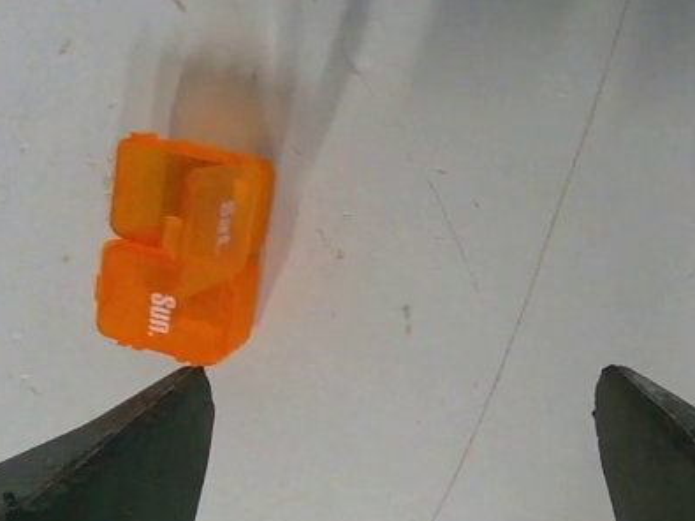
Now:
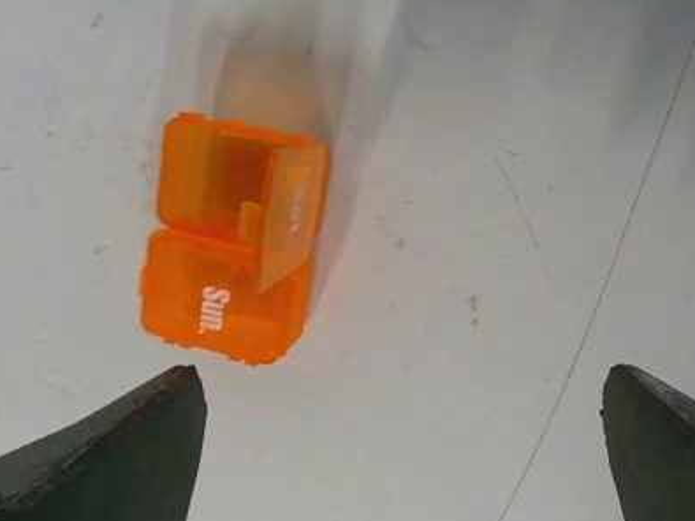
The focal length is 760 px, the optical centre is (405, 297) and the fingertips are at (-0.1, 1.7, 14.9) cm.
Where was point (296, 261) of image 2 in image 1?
[231, 270]
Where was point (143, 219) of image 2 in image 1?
[102, 230]
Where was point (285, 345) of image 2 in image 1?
[229, 348]
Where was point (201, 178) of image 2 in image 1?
[157, 194]
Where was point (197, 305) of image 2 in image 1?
[147, 310]
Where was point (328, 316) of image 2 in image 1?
[274, 321]
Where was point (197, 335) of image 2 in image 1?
[147, 337]
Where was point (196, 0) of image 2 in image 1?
[153, 30]
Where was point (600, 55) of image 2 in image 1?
[520, 81]
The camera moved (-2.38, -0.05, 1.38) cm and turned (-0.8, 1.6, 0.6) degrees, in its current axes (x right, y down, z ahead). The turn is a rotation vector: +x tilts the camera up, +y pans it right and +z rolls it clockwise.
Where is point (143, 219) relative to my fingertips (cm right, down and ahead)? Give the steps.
In image 1: (102, 230)
Lens distortion: small
Without the rotation = (102, 230) rotated by (0.8, -1.6, -0.6) degrees = (76, 222)
Parallax in x = 76 - 143 = -67 px
Pixels from centre = 76 - 405 = -329 px
Depth = (focal length * move right - pixels from centre * move ahead) / parallax = (760 * (-2.38) - (-329) * 1.38) / (-67) = (-1808.8 - (-454.02)) / (-67) = -1354.78 / (-67) = 20.2 cm
Right of the camera = (x - centre x) * depth / focal length = (143 - 405) * 20.2 / 760 = -7.0 cm
Down from the camera = (y - centre y) * depth / focal length = (219 - 297) * 20.2 / 760 = -2.1 cm
Offset = (right, down, depth) - fingertips = (-7.0, -2.1, 20.2) - (-0.1, 1.7, 14.9) = (-6.9, -3.8, 5.3) cm
Would closing now pinch that exact spot? no
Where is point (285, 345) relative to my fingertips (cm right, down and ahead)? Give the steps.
In image 1: (229, 348)
Lens distortion: small
Without the rotation = (229, 348) rotated by (0.8, -1.6, -0.6) degrees = (207, 340)
Parallax in x = 207 - 285 = -78 px
Pixels from centre = 207 - 405 = -198 px
Depth = (focal length * move right - pixels from centre * move ahead) / parallax = (760 * (-2.38) - (-198) * 1.38) / (-78) = (-1808.8 - (-273.24)) / (-78) = -1535.56 / (-78) = 19.7 cm
Right of the camera = (x - centre x) * depth / focal length = (285 - 405) * 19.7 / 760 = -3.1 cm
Down from the camera = (y - centre y) * depth / focal length = (345 - 297) * 19.7 / 760 = 1.2 cm
Offset = (right, down, depth) - fingertips = (-3.1, 1.2, 19.7) - (-0.1, 1.7, 14.9) = (-3.0, -0.5, 4.8) cm
Would closing now pinch that exact spot? no
